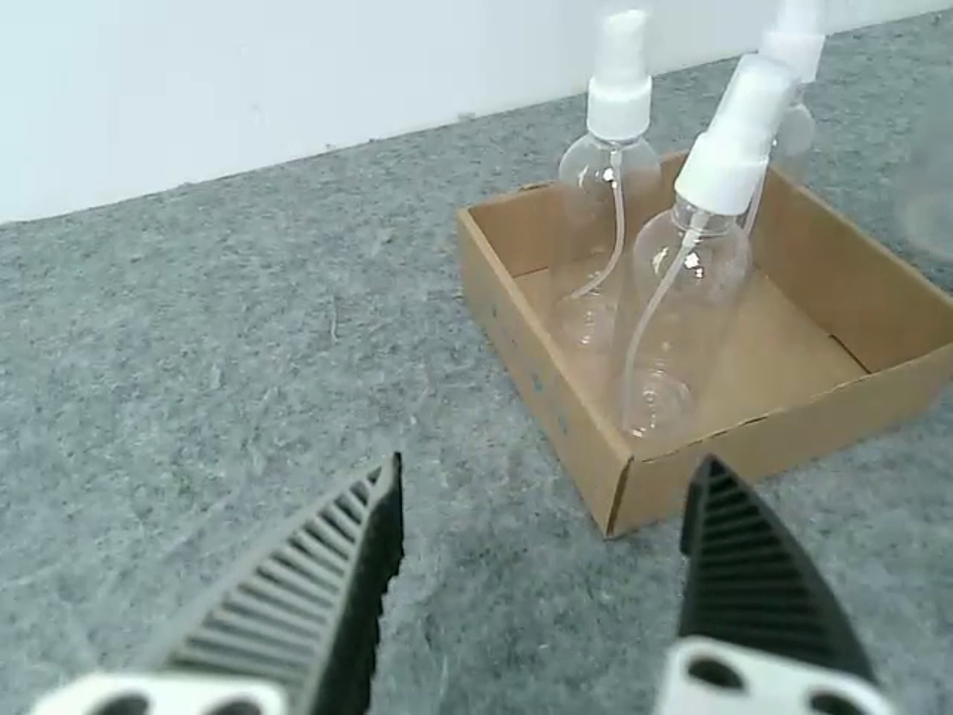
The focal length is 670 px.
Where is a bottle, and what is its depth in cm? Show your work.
Position in the image: (611, 172)
Endpoints: (561, 165), (652, 192)
Size in the image = √((652 − 561)² + (192 − 165)²) = 95 px
Physical size ≈ 4.0 cm
Distance from the camera = focal length × physical size ÷ size in the image = 670 × 4.0 ÷ 95 = 28.2 cm
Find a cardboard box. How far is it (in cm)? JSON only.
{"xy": [839, 350], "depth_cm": 34.0}
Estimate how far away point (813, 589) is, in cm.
9.0
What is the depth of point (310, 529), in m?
0.100
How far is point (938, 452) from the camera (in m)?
0.291
